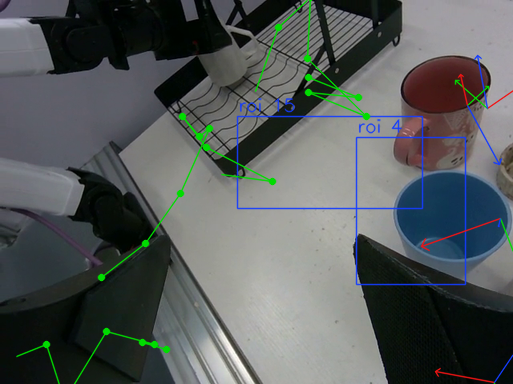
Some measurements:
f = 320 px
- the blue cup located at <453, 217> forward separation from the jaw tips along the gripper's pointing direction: 111 mm
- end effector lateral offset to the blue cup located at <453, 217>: right: 200 mm
